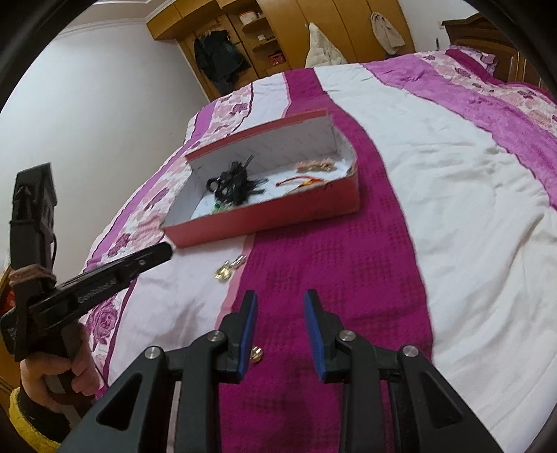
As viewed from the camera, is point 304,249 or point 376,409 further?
point 304,249

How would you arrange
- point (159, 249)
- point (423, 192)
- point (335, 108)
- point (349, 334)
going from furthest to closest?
1. point (335, 108)
2. point (423, 192)
3. point (159, 249)
4. point (349, 334)

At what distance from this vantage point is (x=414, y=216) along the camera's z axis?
0.188 metres

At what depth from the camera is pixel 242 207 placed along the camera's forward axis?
0.756ft

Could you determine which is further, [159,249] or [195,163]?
[195,163]

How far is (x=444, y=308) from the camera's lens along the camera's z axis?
122mm

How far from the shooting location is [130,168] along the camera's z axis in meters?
1.503

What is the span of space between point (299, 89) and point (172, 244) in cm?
101.1

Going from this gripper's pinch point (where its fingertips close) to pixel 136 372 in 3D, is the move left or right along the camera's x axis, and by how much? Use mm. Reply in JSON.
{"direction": "left", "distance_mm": 51}

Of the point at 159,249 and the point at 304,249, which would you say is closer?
the point at 159,249

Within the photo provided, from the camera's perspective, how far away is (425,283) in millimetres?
143

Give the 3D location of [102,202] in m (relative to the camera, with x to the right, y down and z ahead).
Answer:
(-1.397, -0.307, 1.239)

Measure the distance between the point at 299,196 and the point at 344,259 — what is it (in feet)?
0.259

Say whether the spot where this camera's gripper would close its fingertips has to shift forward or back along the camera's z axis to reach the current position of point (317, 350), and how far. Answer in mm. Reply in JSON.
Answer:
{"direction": "back", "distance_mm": 53}

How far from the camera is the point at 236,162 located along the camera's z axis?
32.6cm

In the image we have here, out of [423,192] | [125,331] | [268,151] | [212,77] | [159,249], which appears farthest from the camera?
[212,77]

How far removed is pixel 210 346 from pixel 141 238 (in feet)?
1.386

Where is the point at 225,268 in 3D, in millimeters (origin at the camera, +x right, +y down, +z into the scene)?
(-61, 31, 238)

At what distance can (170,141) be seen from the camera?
197.9 cm

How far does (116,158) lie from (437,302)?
2.096 metres

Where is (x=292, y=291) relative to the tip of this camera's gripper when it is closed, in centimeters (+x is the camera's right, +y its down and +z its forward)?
(1.1, 0.9, 6.0)

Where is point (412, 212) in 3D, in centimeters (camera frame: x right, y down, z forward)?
(14.1, -3.1, 19.3)

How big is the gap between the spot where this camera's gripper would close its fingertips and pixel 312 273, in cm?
7.3

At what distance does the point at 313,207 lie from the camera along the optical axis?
22.8 centimetres

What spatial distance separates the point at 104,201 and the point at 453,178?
76.54 inches

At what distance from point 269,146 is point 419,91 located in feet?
2.063

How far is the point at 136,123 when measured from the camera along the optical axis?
1.506 m
